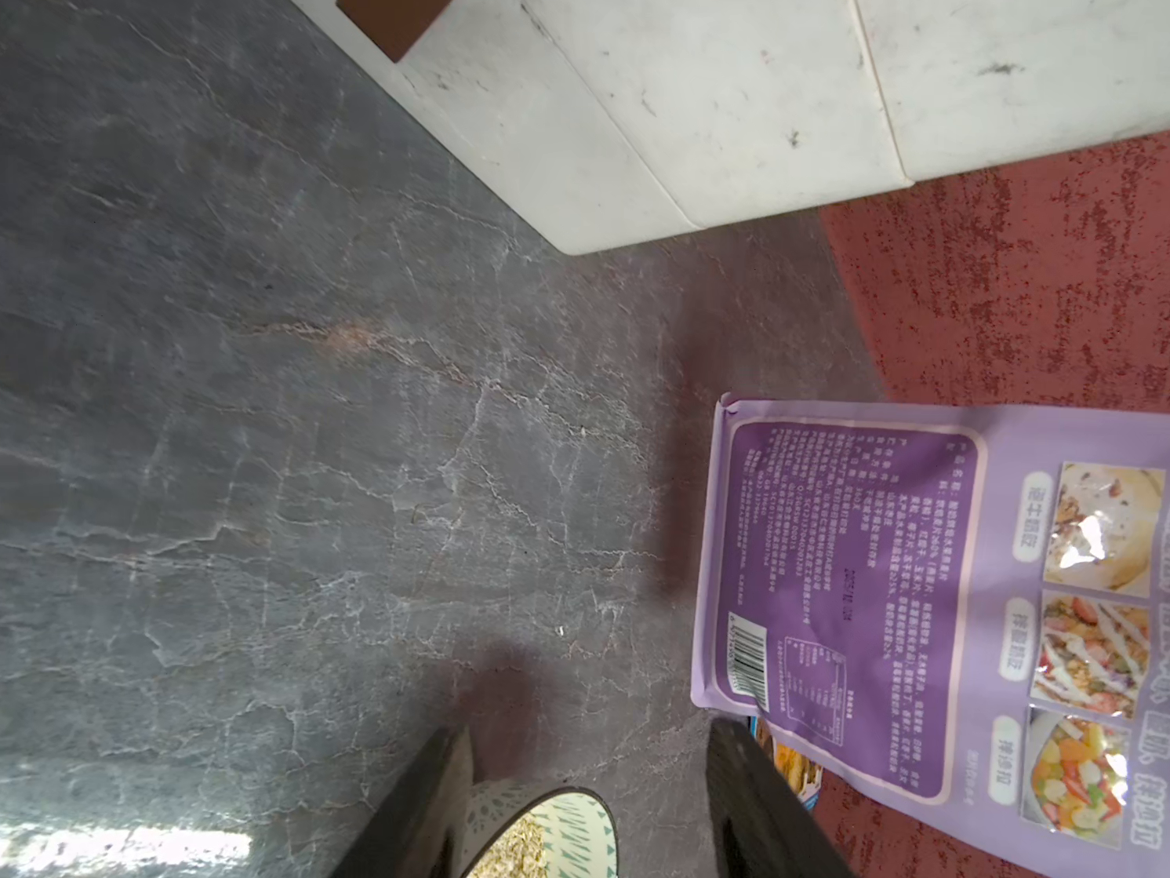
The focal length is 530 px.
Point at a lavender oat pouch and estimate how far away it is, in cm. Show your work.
Pixel: (1011, 601)
Endpoints: (1017, 862), (1035, 407)
Size in pixels = √((1035 − 1017)² + (862 − 407)²) = 455 px
Physical size ≈ 16.4 cm
Depth = focal length × physical size / size in pixels = 530 × 16.4 / 455 = 19.1 cm
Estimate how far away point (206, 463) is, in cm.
16.6
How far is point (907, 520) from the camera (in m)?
0.22
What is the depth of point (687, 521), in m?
0.38
